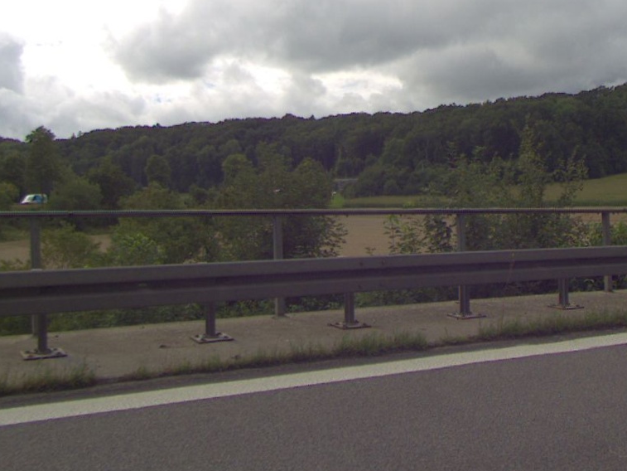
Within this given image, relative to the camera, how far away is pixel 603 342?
6876 mm

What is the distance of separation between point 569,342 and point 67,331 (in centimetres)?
1314

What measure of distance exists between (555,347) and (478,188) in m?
7.38

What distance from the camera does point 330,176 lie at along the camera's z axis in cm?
1907

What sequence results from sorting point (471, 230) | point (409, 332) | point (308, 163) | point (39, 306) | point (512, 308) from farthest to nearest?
point (308, 163), point (471, 230), point (512, 308), point (409, 332), point (39, 306)

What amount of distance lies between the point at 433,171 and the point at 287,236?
4.27 m

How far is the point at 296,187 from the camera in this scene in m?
18.8

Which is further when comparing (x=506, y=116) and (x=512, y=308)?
(x=506, y=116)

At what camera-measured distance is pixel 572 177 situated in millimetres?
15961

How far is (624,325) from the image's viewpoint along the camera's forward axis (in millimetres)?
7416

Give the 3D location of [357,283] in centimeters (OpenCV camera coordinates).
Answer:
(39, 39, 719)

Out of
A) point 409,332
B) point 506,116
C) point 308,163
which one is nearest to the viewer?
point 409,332

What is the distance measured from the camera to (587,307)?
7.81 meters

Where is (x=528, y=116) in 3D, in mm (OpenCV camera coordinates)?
(4353, -2303, 16128)

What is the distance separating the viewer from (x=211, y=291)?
6533mm

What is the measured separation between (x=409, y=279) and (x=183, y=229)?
1434 centimetres

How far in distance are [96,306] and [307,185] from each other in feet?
42.0

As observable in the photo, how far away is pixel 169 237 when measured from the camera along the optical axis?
66.8 feet

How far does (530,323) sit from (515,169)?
9.48m

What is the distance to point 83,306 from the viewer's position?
6185 mm

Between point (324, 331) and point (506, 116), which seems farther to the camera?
point (506, 116)

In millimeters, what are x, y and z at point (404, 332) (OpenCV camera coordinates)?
(767, 768, 6832)

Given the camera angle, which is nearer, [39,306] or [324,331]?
[39,306]
